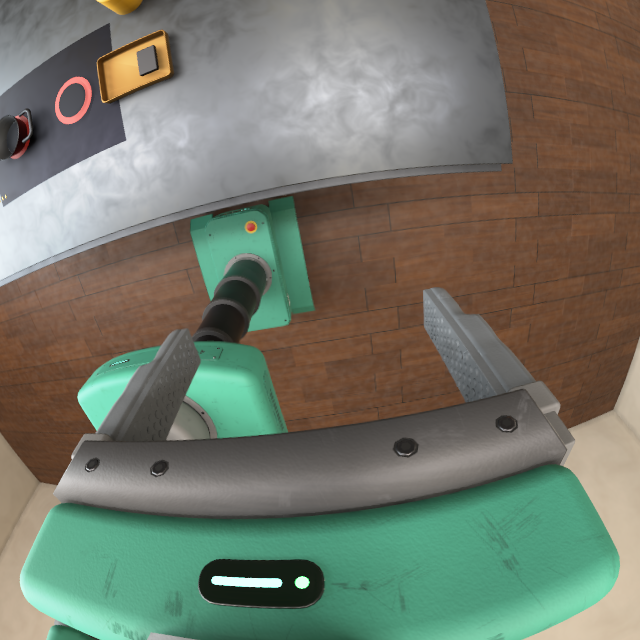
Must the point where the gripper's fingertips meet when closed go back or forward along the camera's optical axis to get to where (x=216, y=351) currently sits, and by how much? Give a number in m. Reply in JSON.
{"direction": "forward", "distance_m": 0.363}

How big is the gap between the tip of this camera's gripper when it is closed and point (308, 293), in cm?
131.8

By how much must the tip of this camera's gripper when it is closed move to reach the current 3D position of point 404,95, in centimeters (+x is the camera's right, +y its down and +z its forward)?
(16.6, -42.7, 36.1)

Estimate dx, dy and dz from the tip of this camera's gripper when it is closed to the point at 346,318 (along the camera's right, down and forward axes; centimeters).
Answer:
(14.0, -1.1, 151.9)

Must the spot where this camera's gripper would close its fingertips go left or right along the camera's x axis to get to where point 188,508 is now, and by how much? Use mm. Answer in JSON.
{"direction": "left", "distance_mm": 17}

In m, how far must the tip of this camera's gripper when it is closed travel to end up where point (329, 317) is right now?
1.514

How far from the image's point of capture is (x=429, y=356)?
1794 millimetres

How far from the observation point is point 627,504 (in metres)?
1.400

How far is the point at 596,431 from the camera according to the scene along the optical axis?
2.073m

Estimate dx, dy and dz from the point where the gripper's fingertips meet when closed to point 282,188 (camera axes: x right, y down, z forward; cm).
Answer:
(-7.0, -27.2, 48.6)

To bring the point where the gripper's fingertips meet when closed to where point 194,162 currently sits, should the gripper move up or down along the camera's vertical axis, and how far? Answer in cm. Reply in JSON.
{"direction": "up", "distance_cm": 30.7}

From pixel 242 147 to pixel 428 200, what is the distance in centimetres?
109.8

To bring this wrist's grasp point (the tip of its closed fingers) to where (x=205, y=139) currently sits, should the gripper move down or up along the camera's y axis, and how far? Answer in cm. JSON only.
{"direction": "up", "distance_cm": 34.6}

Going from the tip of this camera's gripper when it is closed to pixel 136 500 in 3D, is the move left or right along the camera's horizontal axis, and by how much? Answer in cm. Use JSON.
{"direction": "left", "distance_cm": 3.0}

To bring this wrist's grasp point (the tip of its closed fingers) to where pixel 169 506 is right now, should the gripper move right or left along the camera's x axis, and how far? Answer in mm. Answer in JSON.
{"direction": "left", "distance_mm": 21}

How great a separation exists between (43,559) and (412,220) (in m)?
1.582

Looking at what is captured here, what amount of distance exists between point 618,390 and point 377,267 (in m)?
2.606

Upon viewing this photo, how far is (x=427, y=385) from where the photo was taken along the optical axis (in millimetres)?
1888

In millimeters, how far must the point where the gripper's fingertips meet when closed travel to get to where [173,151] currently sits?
585

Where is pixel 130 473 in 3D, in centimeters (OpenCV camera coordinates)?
(-4.1, 3.3, 5.9)
